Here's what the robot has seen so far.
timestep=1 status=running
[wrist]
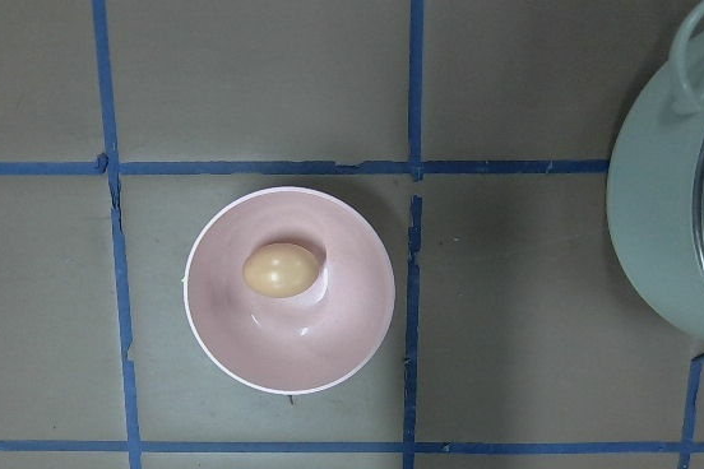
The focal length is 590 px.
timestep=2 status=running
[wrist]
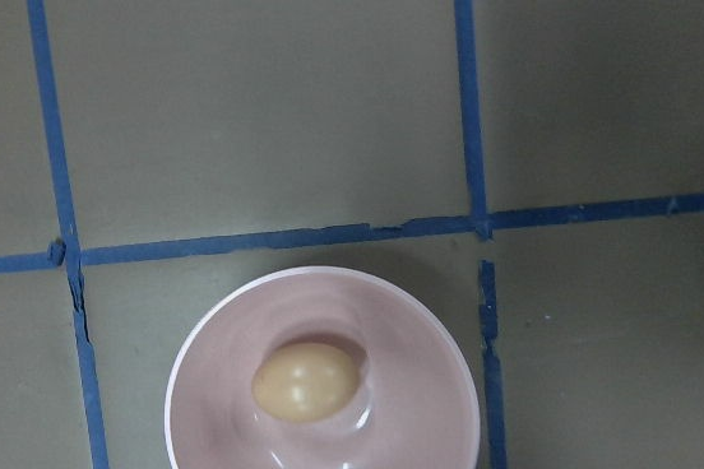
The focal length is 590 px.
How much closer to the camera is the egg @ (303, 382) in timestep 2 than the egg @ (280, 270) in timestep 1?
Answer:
13.6 centimeters.
